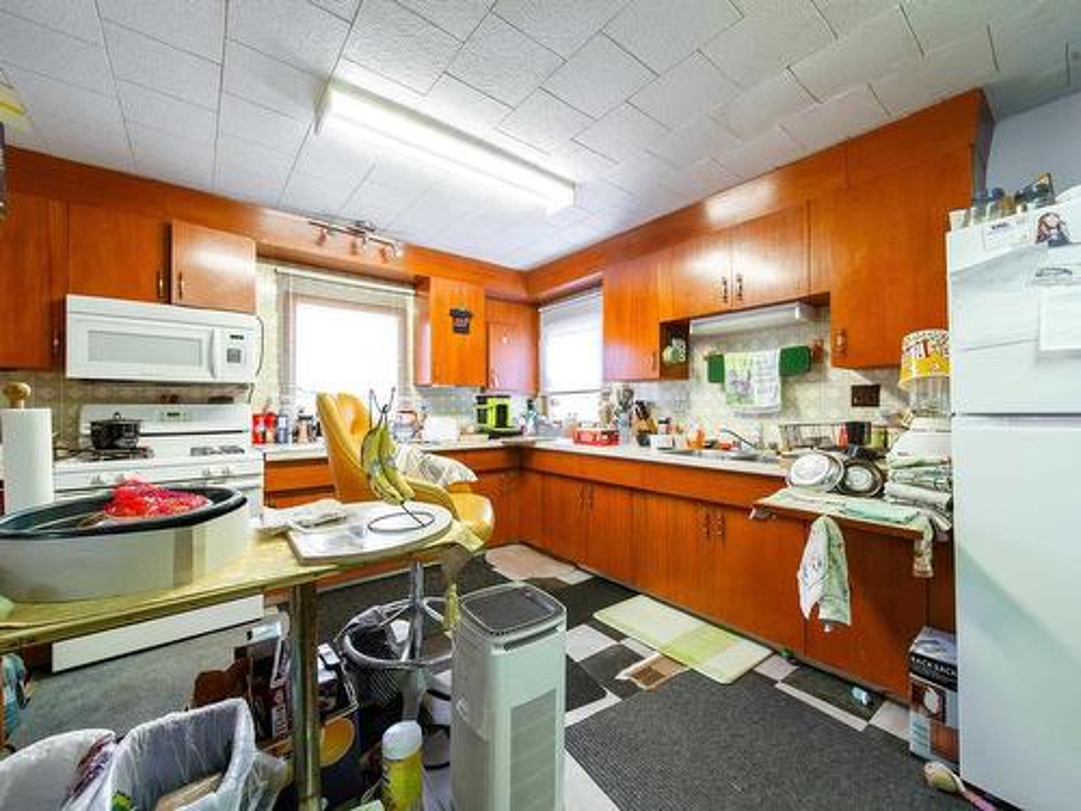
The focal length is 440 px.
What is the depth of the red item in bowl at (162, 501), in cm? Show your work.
Endpoints: (107, 501), (208, 501)
Actual size ~ 19.8 cm
Apparent size = 208 - 107 = 101 px
Depth = focal length * actual size / apparent size = 440 * 19.8 / 101 = 86.3 cm
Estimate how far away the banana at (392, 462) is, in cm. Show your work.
Endpoints: (382, 430), (407, 501)
Actual size ~ 19.8 cm
Apparent size = sqrt((407 - 382)**2 + (501 - 430)**2) = 75 px
Depth = focal length * actual size / apparent size = 440 * 19.8 / 75 = 116.2 cm
